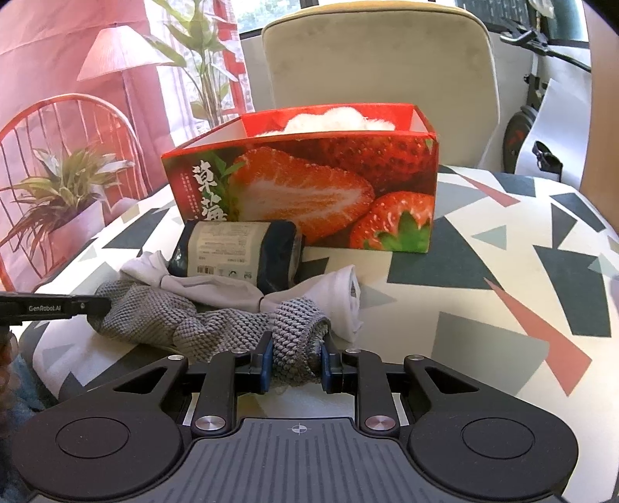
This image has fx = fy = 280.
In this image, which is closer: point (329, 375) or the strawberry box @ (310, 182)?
Point (329, 375)
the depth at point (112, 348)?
0.242 metres
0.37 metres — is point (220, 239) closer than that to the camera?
Yes
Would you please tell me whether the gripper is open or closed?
The gripper is open, with a gap between its fingers.
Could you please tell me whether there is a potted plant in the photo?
Yes, there is a potted plant on the left side.
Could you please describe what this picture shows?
A black gripper faces a table with a geometric-patterned top holding grey and white cloths, a dark package with a pale label, and a red box printed with strawberries, with chairs and plants in the background.
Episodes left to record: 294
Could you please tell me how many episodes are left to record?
294 episodes
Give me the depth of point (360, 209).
0.274 metres
